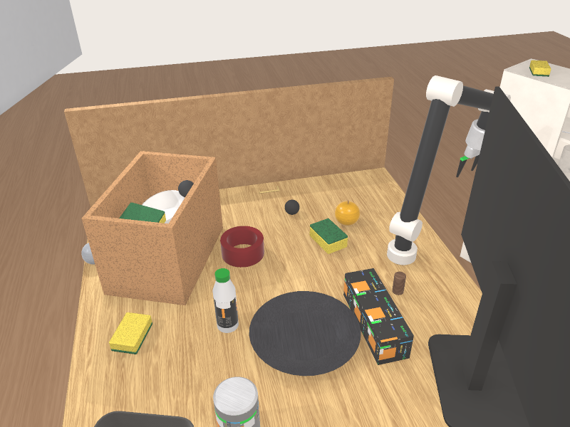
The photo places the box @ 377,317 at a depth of 104.5 cm.
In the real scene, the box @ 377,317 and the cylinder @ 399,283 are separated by 15.3 cm, point to point.
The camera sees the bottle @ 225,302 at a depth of 105.3 cm.
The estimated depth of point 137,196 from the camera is 129.7 cm.
